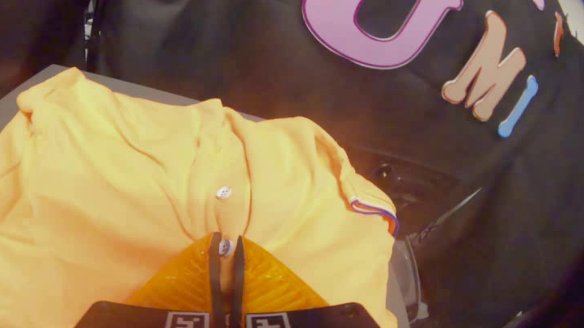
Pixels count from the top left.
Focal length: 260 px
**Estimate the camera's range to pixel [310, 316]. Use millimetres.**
73 millimetres

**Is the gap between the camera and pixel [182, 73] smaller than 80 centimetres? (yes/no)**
Yes

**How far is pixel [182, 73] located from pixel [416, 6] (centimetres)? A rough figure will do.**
49 centimetres

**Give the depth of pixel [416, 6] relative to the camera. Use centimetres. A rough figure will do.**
38 centimetres

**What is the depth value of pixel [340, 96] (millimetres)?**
546 millimetres

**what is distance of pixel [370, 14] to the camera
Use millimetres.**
403 millimetres

